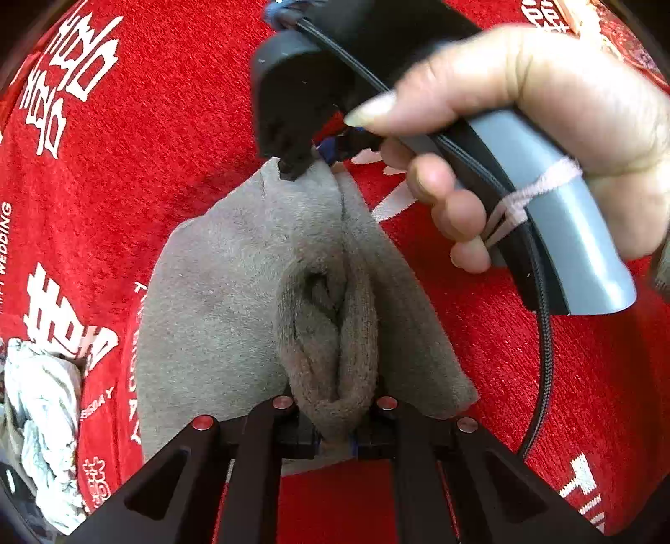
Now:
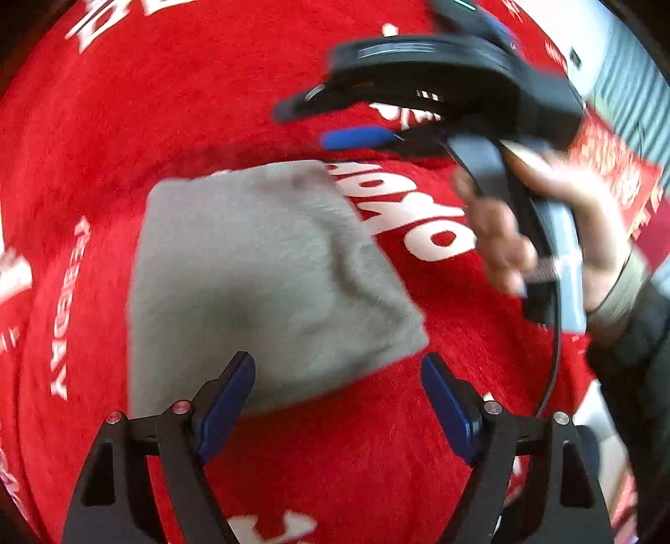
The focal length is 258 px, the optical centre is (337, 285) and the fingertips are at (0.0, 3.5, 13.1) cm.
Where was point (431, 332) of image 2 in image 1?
[497, 364]
